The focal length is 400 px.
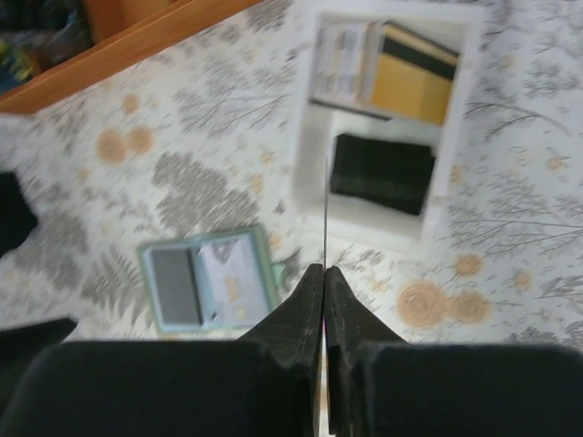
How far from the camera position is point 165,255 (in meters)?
0.445

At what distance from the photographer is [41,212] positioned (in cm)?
50.5

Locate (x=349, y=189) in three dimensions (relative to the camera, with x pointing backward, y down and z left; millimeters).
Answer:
(-356, -26, -53)

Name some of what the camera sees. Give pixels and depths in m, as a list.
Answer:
- white tray (301, 174): 0.368 m
- thin card (325, 209): 0.364 m

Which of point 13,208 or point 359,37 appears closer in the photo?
point 359,37

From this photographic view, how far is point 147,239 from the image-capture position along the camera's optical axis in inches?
17.81

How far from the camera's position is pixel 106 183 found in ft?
1.512

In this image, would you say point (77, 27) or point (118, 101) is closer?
point (77, 27)

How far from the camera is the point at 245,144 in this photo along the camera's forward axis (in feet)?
1.283

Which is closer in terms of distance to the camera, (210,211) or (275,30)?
(275,30)

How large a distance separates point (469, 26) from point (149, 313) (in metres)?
0.426

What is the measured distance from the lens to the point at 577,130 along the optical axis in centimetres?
28.5

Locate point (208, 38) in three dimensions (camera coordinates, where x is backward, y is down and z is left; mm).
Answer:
(-389, -173, 79)

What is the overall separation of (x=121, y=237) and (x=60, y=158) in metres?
0.117

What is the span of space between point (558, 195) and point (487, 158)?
63 millimetres

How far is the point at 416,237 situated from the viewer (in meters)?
0.338

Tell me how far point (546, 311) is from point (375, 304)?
0.478 feet

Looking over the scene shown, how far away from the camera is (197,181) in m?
0.417
